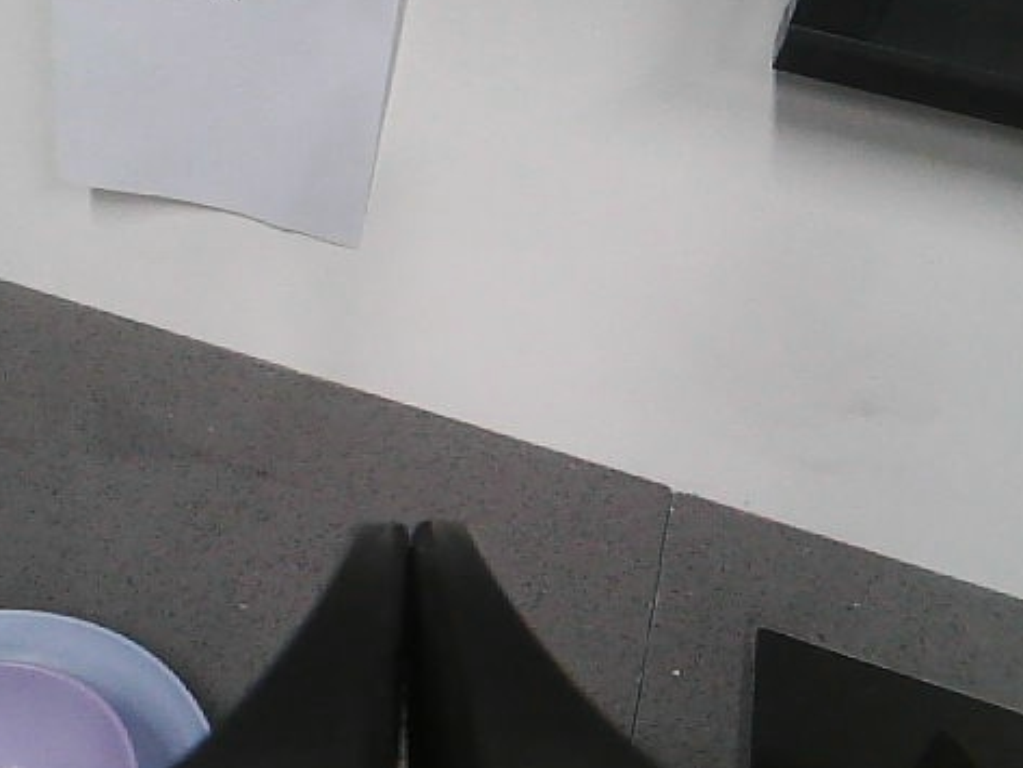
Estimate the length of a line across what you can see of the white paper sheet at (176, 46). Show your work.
Actual span ≈ 21.3 cm
Opposite edges: (55, 46), (394, 46)
Apparent span = 394 - 55 = 339 px
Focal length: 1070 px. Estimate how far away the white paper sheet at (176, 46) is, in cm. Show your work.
Distance from the camera = focal length * actual span / apparent span = 1070 * 21.3 / 339 = 67.2 cm
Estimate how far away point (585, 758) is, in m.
0.073
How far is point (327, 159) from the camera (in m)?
0.680
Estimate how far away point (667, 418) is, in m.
0.706
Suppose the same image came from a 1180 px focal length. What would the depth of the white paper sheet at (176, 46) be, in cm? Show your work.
Distance from the camera = focal length * actual span / apparent span = 1180 * 21.3 / 339 = 74.1 cm
